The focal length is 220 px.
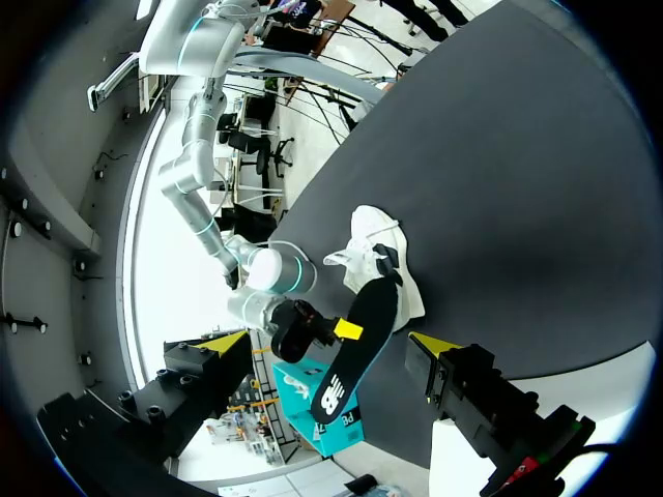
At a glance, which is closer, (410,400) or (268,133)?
(410,400)

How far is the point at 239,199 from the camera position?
11.348 feet

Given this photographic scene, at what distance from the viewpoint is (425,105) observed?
355mm

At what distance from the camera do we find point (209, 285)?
117.71 inches

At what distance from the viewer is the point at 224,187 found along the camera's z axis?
312.6cm

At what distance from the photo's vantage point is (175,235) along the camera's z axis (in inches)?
114.26

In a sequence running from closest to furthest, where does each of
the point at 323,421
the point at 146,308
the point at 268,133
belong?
1. the point at 323,421
2. the point at 146,308
3. the point at 268,133

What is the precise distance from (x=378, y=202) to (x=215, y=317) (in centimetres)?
320.6

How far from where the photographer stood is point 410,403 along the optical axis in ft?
1.348

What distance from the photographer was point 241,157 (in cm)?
347.5

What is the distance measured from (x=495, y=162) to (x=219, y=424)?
158.77 inches

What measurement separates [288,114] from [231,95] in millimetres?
2110

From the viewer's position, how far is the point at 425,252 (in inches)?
15.74

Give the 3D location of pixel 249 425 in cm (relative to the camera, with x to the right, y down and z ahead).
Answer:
(-125.0, 266.9, 246.5)

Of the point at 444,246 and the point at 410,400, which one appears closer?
the point at 444,246

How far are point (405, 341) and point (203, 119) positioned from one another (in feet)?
2.882

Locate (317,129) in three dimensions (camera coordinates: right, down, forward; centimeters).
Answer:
(-14.2, -149.4, 233.5)

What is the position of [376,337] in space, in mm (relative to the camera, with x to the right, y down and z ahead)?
(69, 121, 298)

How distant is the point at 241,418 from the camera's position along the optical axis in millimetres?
2460

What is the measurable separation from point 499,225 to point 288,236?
2.904ft

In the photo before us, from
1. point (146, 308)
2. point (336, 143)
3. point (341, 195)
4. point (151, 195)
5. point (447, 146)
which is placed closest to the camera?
point (447, 146)

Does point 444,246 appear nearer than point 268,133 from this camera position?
Yes

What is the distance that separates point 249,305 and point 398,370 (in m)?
0.383
